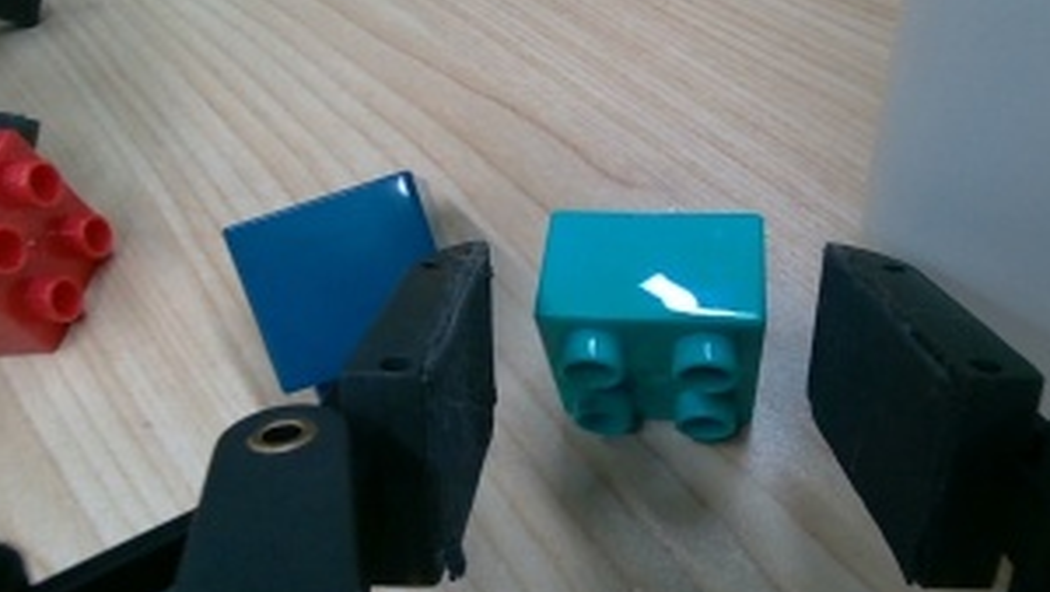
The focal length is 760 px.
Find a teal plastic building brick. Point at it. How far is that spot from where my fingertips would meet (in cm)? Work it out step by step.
Where the fingertips would meet: pixel (653, 324), depth: about 11.2 cm
Teal plastic building brick: pixel (649, 310), depth: about 10.3 cm
Forward = object depth - fingertip depth = 10.3 - 11.2 = -0.9 cm
Right of the fingertips: about -0.1 cm
Down from the fingertips: about -0.2 cm
Straight-line distance = sqrt(forward^2 + right^2 + down^2) = sqrt((-0.9)^2 + (-0.1)^2 + (-0.2)^2) = 0.9 cm
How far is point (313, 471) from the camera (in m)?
0.06
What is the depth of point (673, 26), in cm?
18.8
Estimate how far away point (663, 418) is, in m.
0.12
